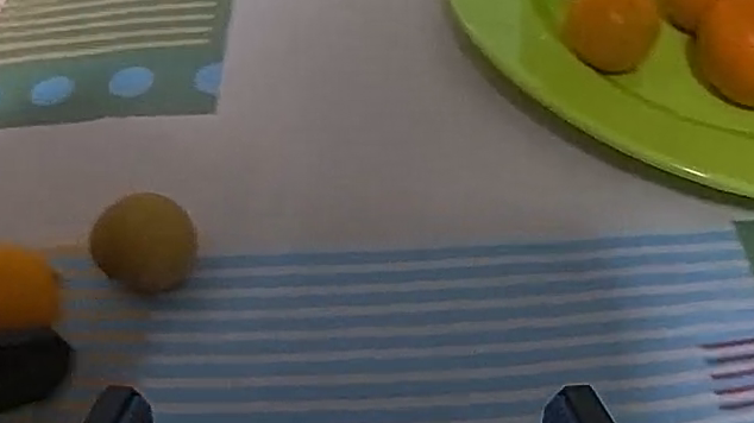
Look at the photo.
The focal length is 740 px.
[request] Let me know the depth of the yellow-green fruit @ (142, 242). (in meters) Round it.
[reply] Roughly 0.17 m from the viewpoint.
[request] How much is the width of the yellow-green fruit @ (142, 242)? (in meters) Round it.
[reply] It measures about 0.03 m.
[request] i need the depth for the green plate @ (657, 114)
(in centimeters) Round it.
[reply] Its depth is about 21 cm.
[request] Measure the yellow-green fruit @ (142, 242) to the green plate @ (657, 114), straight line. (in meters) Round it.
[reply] Close to 0.15 m.
